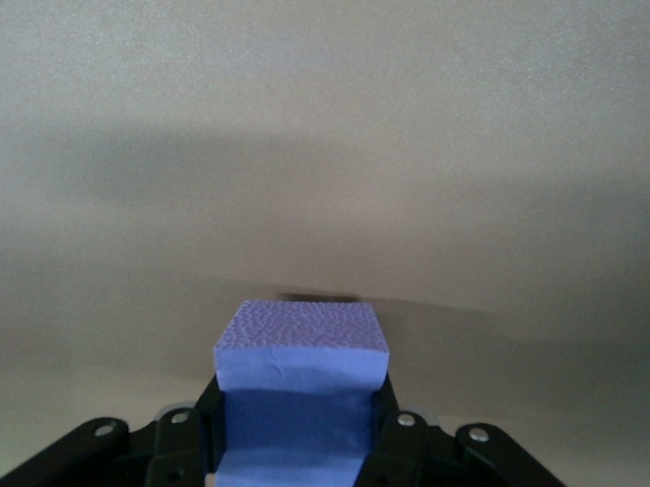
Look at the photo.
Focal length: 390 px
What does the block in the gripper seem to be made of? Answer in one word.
Foam
What depth does the camera see the surface at x=417, y=177 at? Report lengths in inches.
6.9
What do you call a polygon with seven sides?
A heptagon
Which is the closer of the two, the surface at x=259, y=158 or the purple block located at x=301, y=365?
purple block located at x=301, y=365
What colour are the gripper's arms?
Black
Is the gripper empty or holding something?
The gripper is holding a block between its fingers.
